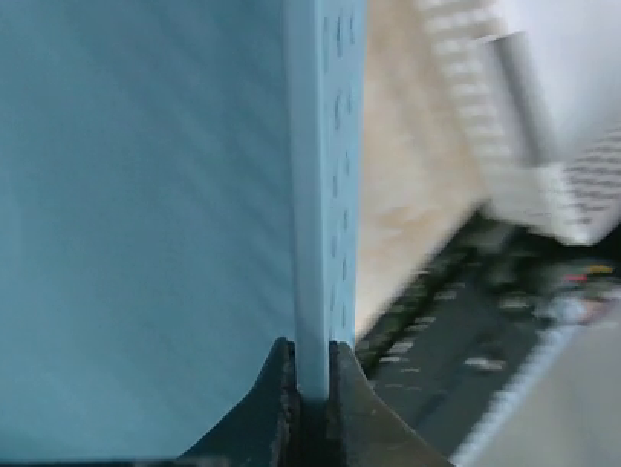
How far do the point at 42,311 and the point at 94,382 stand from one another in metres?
0.032

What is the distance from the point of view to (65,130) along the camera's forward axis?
18.8cm

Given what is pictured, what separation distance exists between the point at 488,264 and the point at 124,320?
1.031ft

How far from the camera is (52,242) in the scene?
0.203 m

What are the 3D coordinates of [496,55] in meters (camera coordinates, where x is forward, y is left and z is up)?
(0.342, -0.104, 0.099)

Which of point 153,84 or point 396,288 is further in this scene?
point 396,288

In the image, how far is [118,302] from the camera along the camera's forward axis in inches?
7.98

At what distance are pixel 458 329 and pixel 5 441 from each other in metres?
0.309

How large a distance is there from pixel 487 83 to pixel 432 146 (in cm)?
5.7

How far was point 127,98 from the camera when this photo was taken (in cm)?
18.0

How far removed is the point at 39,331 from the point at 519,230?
1.164 ft

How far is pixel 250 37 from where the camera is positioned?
16.6 centimetres

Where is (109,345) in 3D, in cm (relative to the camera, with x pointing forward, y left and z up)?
(21.0, 7.1, -4.0)

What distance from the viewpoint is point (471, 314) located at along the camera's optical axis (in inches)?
17.52

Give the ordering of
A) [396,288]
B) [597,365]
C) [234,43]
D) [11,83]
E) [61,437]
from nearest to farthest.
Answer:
[234,43], [11,83], [61,437], [396,288], [597,365]

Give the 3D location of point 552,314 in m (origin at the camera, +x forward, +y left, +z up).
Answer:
(0.486, -0.200, -0.067)

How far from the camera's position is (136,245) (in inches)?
7.64

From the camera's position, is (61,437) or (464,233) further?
(464,233)

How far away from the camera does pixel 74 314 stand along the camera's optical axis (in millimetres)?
209

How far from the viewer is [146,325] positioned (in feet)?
0.665

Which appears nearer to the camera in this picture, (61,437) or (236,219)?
(236,219)

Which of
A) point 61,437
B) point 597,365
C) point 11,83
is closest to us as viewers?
point 11,83

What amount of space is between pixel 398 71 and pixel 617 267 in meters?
0.206
